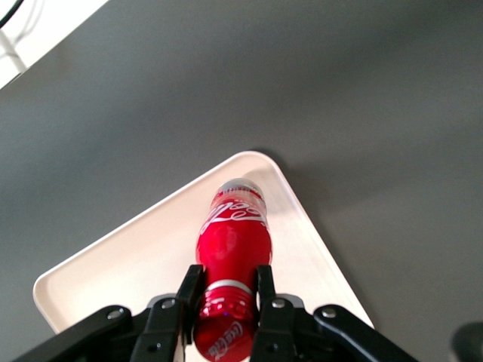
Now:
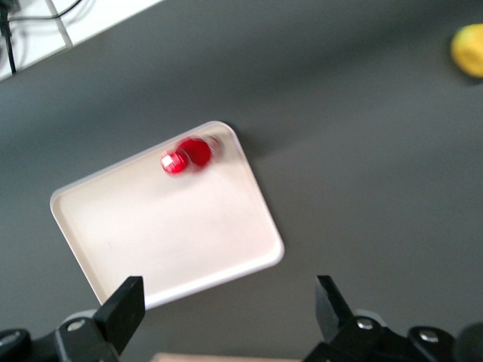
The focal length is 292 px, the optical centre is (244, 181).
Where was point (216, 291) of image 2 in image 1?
out of view
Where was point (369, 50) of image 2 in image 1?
out of view
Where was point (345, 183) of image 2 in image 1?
out of view
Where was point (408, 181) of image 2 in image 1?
out of view
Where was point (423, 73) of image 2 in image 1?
out of view
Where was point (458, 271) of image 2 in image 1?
out of view
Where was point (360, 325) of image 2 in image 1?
on the gripper
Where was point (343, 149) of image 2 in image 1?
out of view
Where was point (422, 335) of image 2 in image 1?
on the gripper
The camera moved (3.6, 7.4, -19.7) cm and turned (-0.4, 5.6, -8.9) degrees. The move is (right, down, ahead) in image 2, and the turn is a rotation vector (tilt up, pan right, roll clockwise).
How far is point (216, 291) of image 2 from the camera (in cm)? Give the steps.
In image 1: out of view, so can't triangulate
Depth ≈ 51.2 cm
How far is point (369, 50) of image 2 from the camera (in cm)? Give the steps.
In image 1: out of view, so can't triangulate
Depth ≈ 42.7 cm
